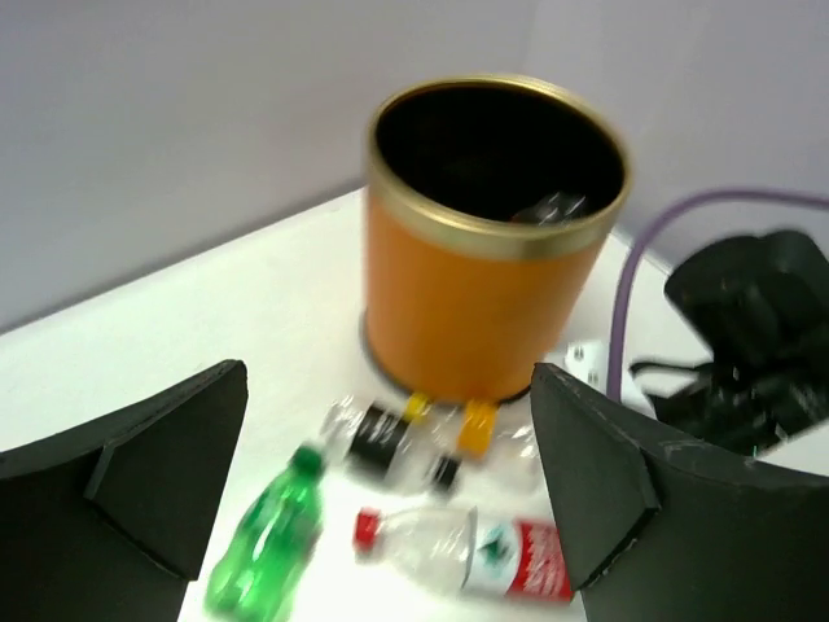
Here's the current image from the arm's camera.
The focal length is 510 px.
### distance camera the green bottle
Options: 7.3 in | 3.4 in | 15.6 in
15.6 in

### Relative to the hand, does the green bottle fall on the left or right?
Options: left | right
left

